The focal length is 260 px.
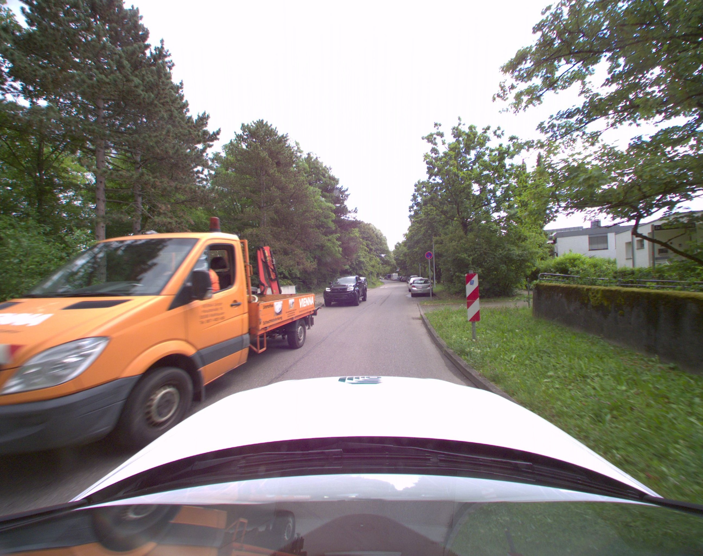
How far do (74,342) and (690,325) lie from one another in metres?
7.18

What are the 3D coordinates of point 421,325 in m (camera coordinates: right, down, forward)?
(2.07, 1.53, 8.33)

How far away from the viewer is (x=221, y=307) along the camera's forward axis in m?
3.49

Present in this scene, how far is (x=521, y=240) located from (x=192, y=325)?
51.1 feet

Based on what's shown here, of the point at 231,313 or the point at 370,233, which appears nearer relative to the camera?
the point at 231,313

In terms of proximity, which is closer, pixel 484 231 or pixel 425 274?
pixel 484 231

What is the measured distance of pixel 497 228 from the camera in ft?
44.2

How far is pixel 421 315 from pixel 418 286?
1069 cm

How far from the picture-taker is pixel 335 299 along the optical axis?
15521mm

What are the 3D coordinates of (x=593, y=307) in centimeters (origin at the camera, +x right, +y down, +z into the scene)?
(475, 62, 529)

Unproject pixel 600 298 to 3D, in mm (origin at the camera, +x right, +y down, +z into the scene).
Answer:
(4704, 416, 5061)

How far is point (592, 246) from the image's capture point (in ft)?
88.8

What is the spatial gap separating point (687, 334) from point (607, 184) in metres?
2.59

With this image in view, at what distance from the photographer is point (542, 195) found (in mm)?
5513

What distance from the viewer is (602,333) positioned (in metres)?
5.03

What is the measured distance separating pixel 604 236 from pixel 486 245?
21716 mm

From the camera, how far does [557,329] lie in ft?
19.4

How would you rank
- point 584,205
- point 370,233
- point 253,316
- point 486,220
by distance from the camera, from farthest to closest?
1. point 370,233
2. point 486,220
3. point 584,205
4. point 253,316

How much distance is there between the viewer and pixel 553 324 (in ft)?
21.1

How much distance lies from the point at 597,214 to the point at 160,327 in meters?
9.38

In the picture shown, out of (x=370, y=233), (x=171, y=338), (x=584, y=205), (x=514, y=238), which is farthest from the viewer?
(x=370, y=233)

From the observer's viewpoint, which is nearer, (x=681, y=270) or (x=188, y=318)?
(x=188, y=318)

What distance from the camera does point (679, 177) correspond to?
5089 mm
